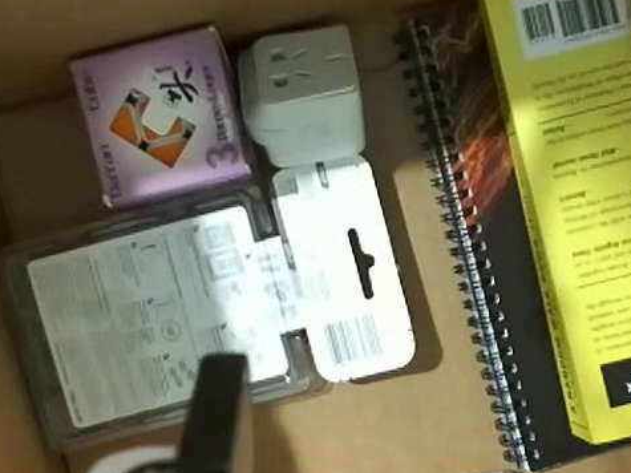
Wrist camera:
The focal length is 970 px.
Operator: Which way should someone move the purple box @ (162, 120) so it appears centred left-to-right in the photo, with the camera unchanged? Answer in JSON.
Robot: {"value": "right"}
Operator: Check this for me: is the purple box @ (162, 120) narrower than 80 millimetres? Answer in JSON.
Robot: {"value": true}
